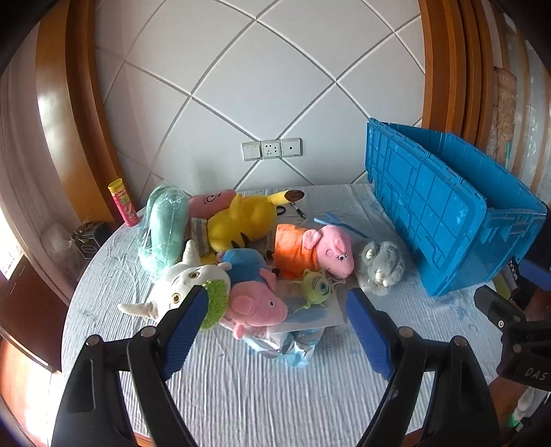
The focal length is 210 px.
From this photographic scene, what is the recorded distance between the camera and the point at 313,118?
0.758m

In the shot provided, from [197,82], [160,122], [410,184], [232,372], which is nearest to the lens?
[232,372]

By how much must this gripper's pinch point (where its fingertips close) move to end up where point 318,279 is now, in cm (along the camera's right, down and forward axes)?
(8.2, 5.4, 28.0)

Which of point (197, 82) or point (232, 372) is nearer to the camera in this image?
point (232, 372)

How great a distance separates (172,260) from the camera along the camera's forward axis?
0.459 meters

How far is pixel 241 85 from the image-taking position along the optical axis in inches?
25.88

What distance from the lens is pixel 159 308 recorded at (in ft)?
1.057

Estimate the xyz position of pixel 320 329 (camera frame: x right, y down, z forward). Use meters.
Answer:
(0.089, 0.191, 0.391)

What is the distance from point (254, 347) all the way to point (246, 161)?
73.3 cm

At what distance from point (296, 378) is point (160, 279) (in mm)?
323

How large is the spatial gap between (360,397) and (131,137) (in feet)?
3.856

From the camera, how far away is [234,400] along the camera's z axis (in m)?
0.298

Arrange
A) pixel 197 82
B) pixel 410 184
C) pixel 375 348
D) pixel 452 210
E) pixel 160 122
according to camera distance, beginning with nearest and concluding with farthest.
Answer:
pixel 375 348 → pixel 452 210 → pixel 410 184 → pixel 197 82 → pixel 160 122

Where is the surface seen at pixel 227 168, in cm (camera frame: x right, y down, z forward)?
(-21.1, -28.4, 88.4)

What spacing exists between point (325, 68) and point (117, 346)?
0.916 m

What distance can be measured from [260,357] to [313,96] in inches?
33.87

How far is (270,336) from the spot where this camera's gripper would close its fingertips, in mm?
290

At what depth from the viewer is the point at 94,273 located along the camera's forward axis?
0.548 m

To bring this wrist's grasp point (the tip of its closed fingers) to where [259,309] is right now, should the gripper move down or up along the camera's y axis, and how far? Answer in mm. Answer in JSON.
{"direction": "down", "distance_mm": 95}

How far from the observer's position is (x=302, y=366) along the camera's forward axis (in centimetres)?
33.1

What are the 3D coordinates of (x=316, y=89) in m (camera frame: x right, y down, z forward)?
(0.157, -0.559, 0.679)

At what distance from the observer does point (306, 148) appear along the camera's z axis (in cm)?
84.1

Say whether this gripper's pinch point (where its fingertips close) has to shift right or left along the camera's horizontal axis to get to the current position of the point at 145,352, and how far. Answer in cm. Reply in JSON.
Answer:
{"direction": "left", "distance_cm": 4.9}

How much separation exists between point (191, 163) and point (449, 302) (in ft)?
3.449

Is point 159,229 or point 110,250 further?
point 110,250

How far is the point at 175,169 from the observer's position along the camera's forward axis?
862 mm

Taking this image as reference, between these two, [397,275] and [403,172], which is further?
[403,172]
